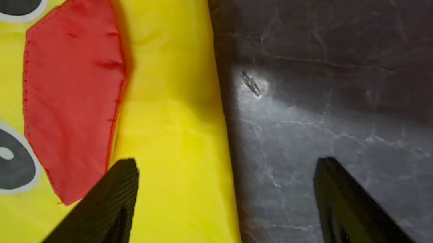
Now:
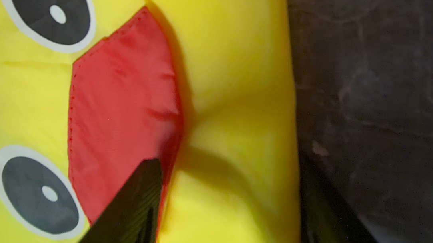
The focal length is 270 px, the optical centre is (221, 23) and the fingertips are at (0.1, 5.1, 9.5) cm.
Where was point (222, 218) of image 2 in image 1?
[164, 138]
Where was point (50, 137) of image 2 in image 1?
[5, 101]
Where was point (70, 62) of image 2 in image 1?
[23, 30]
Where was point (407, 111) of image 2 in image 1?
[303, 46]
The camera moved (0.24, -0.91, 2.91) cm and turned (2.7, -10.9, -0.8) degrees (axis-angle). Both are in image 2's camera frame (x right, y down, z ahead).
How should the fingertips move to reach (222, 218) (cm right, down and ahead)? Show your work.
Match in image 1: (164, 138)
Lens distortion: small
Corrected for the turn = (164, 138) rotated by (-2.7, 10.9, 0.8) degrees = (214, 150)
Parallax in y = 150 - 218 = -68 px
Pixels from centre = 150 - 23 = 127 px
Depth = (focal length · move down - pixels from centre · move ahead) / parallax = (270 · (-0.91) - 127 · 2.91) / (-68) = (-245.7 - 369.57) / (-68) = -615.27 / (-68) = 9.0 cm
Right of the camera ≈ 0.0 cm
Down from the camera ≈ 6.1 cm
Offset = (right, down, depth) - fingertips = (0.0, 6.1, 9.0) - (0.1, 5.1, 9.5) = (-0.1, 1.0, -0.5) cm
Would the fingertips close on that exact spot? yes
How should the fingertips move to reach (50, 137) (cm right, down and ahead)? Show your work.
Match in image 1: (5, 101)
Lens distortion: small
Corrected for the turn = (5, 101) rotated by (-2.7, 10.9, 0.8) degrees = (76, 102)
Parallax in y = 102 - 137 = -35 px
Pixels from centre = 102 - 23 = 79 px
Depth = (focal length · move down - pixels from centre · move ahead) / parallax = (270 · (-0.91) - 79 · 2.91) / (-35) = (-245.7 - 229.89) / (-35) = -475.59 / (-35) = 13.6 cm
Right of the camera ≈ -8.6 cm
Down from the camera ≈ 5.4 cm
Offset = (right, down, depth) - fingertips = (-8.6, 5.4, 13.6) - (0.1, 5.1, 9.5) = (-8.7, 0.3, 4.1) cm
Would the fingertips close on that exact spot? no
